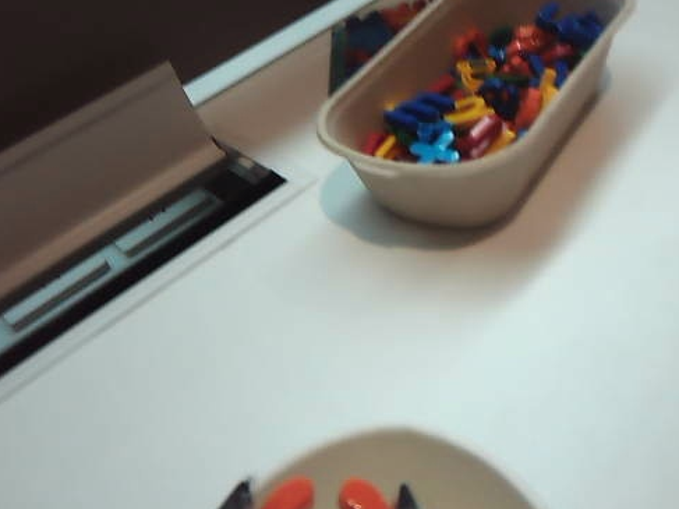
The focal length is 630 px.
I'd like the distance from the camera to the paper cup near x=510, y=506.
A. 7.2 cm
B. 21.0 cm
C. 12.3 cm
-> C
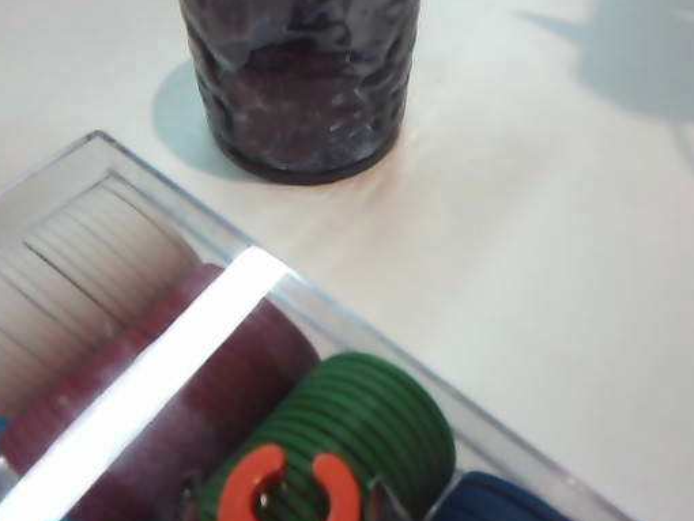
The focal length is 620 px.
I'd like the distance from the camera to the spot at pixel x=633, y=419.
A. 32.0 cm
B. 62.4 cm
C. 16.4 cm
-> C
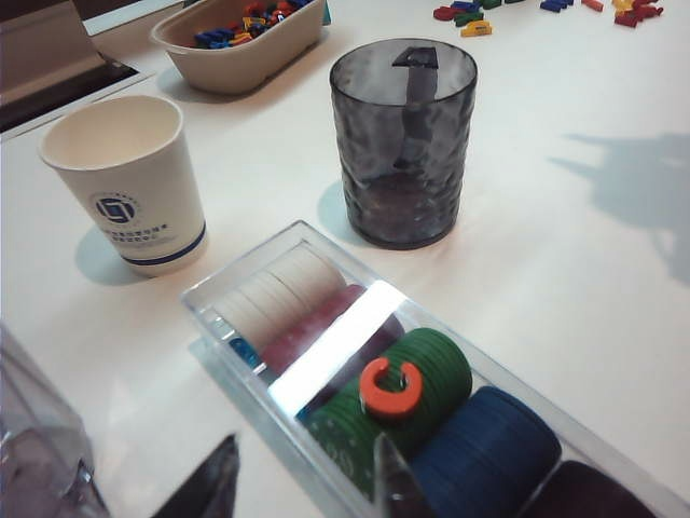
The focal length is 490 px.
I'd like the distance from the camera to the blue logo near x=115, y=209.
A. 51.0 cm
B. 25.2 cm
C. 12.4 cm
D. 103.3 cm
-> B
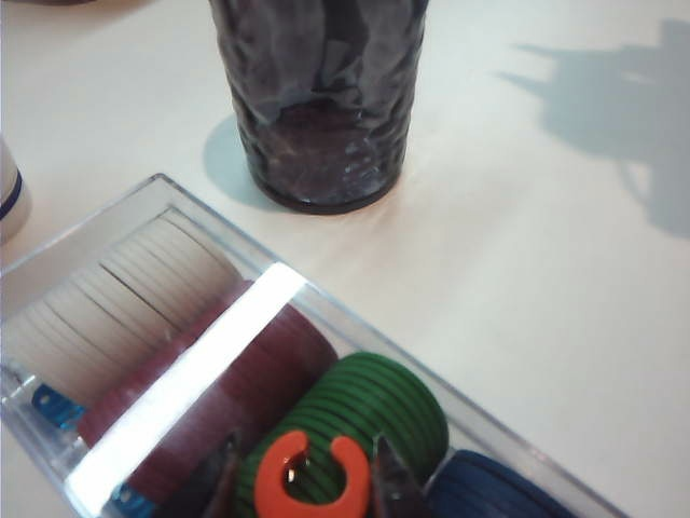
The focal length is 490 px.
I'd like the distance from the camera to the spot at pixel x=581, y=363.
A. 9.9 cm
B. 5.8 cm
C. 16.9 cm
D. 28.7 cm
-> C
